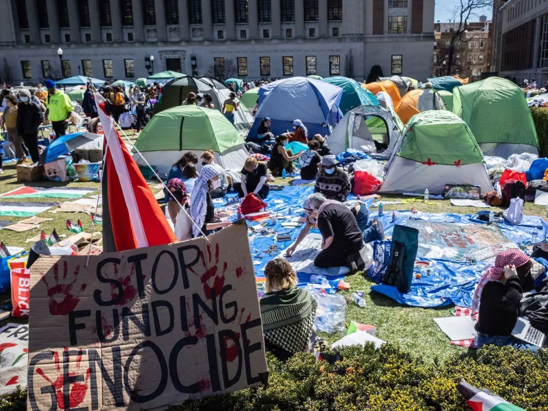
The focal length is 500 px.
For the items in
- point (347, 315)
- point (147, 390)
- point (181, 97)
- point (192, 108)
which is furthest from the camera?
point (181, 97)

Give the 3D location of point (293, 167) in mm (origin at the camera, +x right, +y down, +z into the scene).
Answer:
(504, -948, 12650)

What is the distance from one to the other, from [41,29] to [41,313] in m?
60.4

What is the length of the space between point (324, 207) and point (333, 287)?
0.98 meters

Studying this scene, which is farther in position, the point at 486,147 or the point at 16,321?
the point at 486,147

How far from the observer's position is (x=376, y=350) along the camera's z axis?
3.60 meters

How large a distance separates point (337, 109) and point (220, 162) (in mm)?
5908

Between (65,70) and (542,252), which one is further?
(65,70)

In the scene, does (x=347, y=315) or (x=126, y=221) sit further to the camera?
(x=347, y=315)

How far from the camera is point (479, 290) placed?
473cm

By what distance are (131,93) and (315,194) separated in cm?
2050

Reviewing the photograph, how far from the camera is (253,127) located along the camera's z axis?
15566 mm

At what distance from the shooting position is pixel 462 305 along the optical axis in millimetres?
5419

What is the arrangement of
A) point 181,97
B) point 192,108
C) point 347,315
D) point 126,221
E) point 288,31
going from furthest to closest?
point 288,31
point 181,97
point 192,108
point 347,315
point 126,221

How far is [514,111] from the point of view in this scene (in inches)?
490

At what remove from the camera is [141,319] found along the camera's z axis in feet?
9.87

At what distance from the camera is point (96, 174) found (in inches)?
464

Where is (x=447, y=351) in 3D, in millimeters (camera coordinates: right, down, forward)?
(1606, 1346, 4564)

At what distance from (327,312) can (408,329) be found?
32.8 inches

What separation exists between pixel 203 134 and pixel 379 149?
521 cm

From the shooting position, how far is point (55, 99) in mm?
13941

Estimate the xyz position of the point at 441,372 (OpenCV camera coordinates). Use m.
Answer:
(1.08, 1.07, 3.19)

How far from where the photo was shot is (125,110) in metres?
20.2
